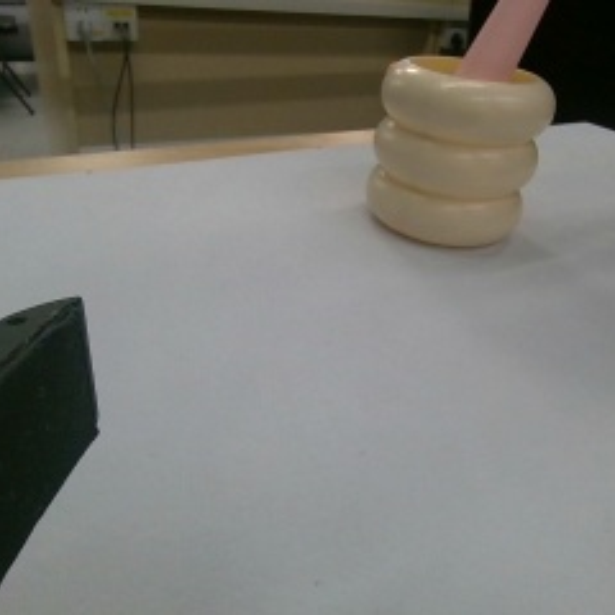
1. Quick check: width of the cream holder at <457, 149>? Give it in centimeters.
9.7 cm
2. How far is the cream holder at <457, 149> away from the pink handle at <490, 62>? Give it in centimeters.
5.2 cm
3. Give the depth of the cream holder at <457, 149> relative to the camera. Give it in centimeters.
31.7 cm
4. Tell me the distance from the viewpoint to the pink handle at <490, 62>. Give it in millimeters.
313 mm
